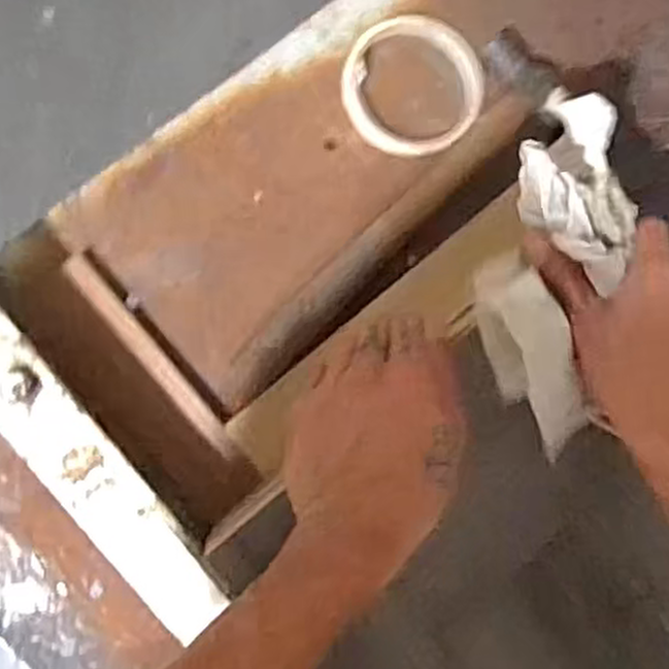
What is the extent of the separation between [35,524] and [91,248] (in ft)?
0.558

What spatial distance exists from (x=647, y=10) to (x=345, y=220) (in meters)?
0.253

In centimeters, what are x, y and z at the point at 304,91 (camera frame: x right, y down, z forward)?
(-2.0, -16.0, 53.5)

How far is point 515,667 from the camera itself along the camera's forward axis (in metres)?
0.459

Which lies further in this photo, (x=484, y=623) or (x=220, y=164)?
(x=220, y=164)

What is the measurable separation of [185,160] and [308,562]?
26.9 cm

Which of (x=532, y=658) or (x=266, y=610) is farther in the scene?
(x=532, y=658)

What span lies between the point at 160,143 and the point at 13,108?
0.912m

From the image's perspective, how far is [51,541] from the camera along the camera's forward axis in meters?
0.529

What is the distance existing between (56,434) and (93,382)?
0.044 metres

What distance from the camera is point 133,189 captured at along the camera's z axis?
52.7 centimetres

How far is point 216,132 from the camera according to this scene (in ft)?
1.739

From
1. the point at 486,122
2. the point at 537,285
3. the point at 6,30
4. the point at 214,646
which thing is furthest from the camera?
the point at 6,30

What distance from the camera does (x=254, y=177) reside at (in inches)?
20.97

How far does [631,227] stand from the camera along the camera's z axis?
43.3cm

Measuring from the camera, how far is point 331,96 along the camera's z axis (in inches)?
21.06

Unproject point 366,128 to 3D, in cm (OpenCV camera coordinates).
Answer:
(2.1, -13.5, 53.4)

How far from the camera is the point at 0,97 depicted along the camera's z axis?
131.5cm

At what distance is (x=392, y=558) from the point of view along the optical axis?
402 millimetres

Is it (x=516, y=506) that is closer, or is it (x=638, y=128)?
(x=516, y=506)

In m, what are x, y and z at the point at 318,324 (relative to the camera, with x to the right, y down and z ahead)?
(-0.010, -0.007, 0.525)

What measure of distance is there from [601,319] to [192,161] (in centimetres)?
27.4

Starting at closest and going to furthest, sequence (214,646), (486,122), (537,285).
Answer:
1. (214,646)
2. (537,285)
3. (486,122)
